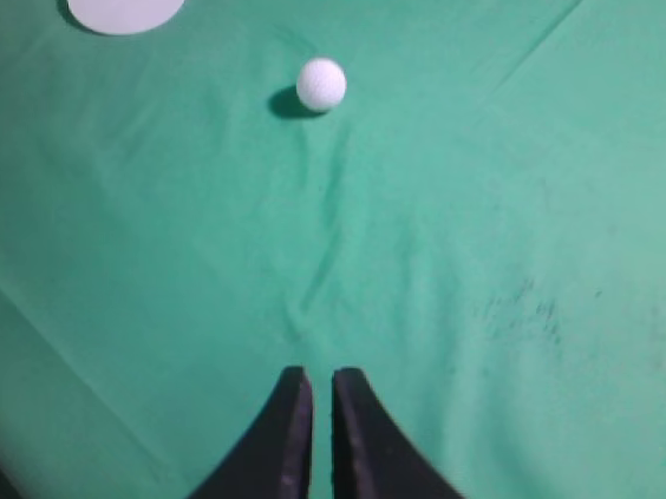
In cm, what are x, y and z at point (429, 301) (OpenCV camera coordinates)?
(6.5, 3.5, 39.3)

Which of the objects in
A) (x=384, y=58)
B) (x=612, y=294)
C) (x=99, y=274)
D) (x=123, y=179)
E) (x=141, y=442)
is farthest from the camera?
(x=384, y=58)

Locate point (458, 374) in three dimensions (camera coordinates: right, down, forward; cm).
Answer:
(7.8, 7.8, 36.6)

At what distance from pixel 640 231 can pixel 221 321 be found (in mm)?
298

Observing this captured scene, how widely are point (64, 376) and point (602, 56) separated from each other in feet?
1.61

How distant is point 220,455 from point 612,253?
29.1cm

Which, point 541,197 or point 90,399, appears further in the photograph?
point 541,197

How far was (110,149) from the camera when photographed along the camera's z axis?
485mm

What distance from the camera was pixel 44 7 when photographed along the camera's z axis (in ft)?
1.92

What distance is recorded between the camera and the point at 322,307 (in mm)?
397

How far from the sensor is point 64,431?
368 mm

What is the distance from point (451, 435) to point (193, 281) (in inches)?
8.00

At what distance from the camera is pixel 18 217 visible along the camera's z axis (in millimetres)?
456

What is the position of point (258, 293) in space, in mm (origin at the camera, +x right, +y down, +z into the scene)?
(-53, 31, 407)

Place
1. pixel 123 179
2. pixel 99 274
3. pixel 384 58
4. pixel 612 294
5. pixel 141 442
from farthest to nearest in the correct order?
pixel 384 58 → pixel 123 179 → pixel 99 274 → pixel 612 294 → pixel 141 442

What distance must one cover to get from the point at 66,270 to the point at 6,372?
0.262 ft

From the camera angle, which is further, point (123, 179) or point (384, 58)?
point (384, 58)

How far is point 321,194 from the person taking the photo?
1.463 feet

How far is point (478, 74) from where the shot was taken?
0.50 meters

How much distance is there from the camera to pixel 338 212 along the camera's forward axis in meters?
0.44

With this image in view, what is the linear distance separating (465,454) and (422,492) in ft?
0.95

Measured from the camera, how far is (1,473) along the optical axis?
1.206ft

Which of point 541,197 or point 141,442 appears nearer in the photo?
point 141,442
